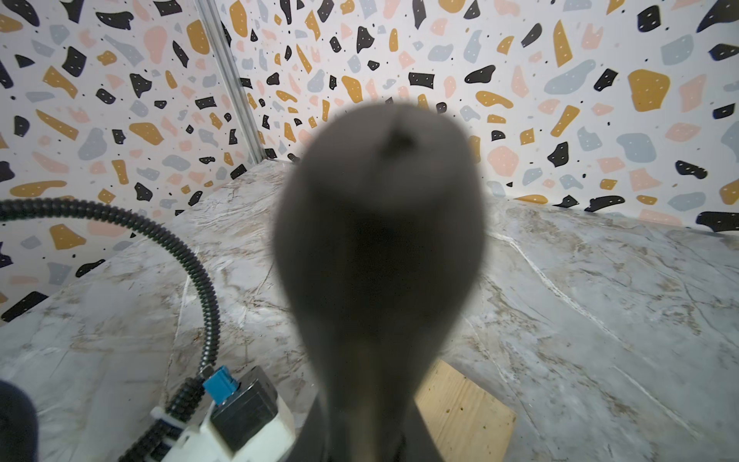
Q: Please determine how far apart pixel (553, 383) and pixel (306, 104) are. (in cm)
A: 69.7 cm
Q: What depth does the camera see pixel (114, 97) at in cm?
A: 53.1 cm
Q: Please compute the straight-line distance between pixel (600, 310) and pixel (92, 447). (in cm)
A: 60.7 cm
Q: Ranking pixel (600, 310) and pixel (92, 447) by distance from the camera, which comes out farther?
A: pixel (600, 310)
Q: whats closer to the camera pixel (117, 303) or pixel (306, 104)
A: pixel (117, 303)
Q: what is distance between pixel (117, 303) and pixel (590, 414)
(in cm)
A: 65.1 cm
